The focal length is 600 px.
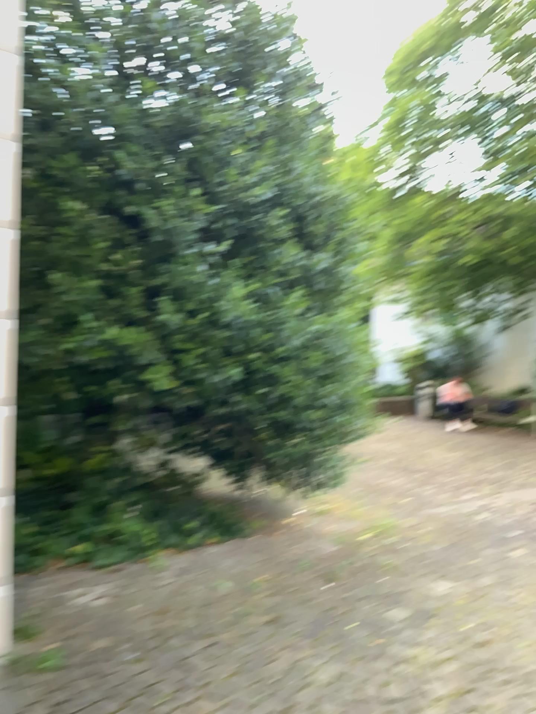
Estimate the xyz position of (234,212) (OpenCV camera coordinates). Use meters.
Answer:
(-0.20, -0.86, 3.76)

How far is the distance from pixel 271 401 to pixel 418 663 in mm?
1828

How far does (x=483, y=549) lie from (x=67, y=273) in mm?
3496

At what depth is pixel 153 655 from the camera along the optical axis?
8.53 feet

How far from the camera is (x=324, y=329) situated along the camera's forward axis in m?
4.02

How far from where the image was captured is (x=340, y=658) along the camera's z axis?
8.77 ft

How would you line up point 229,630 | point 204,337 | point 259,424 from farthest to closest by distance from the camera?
point 259,424 → point 204,337 → point 229,630

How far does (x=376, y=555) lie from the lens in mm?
4168

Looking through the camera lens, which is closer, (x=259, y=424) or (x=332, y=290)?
(x=259, y=424)

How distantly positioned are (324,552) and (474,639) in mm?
1352

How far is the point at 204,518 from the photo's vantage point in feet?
14.9

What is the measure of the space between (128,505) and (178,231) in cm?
220

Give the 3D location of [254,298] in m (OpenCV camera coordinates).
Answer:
(-0.08, -0.33, 3.86)

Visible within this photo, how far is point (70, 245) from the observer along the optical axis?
3.39 metres

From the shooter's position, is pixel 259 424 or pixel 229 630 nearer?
pixel 229 630

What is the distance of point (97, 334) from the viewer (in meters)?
3.37

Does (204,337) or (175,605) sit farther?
(204,337)

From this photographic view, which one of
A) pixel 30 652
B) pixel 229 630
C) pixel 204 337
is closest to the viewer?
pixel 30 652

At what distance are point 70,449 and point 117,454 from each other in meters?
0.36

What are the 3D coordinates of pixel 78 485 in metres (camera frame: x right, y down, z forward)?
(-1.35, 0.97, 4.27)

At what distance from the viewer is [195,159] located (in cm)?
332

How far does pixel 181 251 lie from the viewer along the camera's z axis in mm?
3367

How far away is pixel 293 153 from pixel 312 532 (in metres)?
2.79
